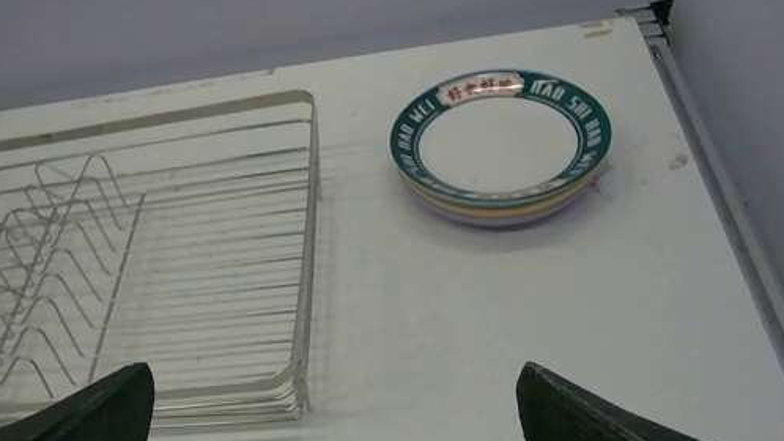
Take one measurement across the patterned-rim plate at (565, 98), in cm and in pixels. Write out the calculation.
Physical span ≈ 19.6 cm
Opposite edges: (391, 139), (610, 139)
Span in the image = 610 - 391 = 219 px
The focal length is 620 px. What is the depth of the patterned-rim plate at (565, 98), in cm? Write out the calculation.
Distance = focal length × physical span / span in the image = 620 × 19.6 / 219 = 55.5 cm
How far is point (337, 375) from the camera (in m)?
0.52
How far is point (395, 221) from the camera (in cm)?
60.2
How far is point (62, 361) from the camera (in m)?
0.58
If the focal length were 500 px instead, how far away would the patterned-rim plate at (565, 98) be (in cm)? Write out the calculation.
Distance = focal length × physical span / span in the image = 500 × 19.6 / 219 = 44.7 cm
